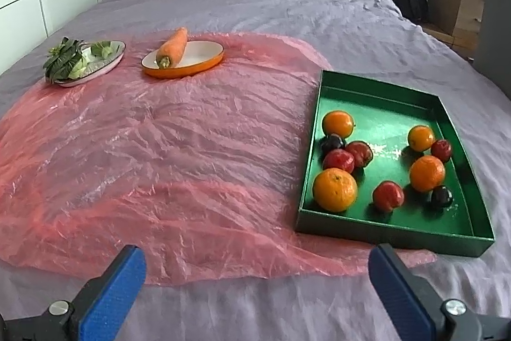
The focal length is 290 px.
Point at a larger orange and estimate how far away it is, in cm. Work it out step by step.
Location: (334, 188)
Edge pixels: (319, 174), (350, 205)
Size in pixels = sqrt((350 - 319)**2 + (205 - 174)**2) = 44 px
True size ~ 4.4 cm
Distance from the camera = focal length * true size / size in pixels = 290 * 4.4 / 44 = 29.0 cm
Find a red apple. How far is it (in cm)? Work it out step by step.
Location: (336, 159)
Edge pixels: (324, 157), (354, 162)
Size in pixels = sqrt((354 - 324)**2 + (162 - 157)**2) = 30 px
True size ~ 3.4 cm
Distance from the camera = focal length * true size / size in pixels = 290 * 3.4 / 30 = 32.9 cm
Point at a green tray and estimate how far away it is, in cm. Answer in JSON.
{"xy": [383, 110], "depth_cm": 42.7}
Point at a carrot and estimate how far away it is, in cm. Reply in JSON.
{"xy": [170, 53], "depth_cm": 49.7}
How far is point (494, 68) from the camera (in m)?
0.553
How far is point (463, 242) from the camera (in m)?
0.226
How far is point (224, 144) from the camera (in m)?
0.338
